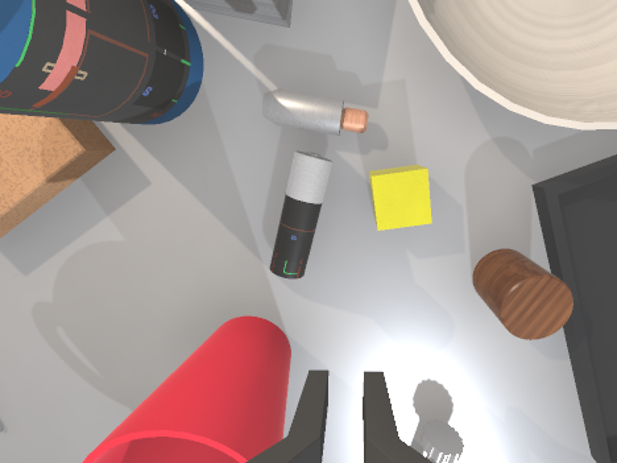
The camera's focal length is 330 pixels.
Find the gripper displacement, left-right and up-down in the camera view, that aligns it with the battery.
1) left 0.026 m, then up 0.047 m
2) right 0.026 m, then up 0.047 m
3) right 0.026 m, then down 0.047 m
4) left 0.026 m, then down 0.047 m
1
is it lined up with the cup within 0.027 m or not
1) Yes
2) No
2
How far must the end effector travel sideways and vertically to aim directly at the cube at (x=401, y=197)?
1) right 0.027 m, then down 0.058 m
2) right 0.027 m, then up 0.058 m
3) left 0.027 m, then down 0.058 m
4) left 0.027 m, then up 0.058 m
2
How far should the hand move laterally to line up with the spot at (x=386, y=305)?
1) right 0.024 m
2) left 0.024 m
1
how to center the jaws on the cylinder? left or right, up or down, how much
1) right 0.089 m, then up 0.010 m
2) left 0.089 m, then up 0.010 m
1
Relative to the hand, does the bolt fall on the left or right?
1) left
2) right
2
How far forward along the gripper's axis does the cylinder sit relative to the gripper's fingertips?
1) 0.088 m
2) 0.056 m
2
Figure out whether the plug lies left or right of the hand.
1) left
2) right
1
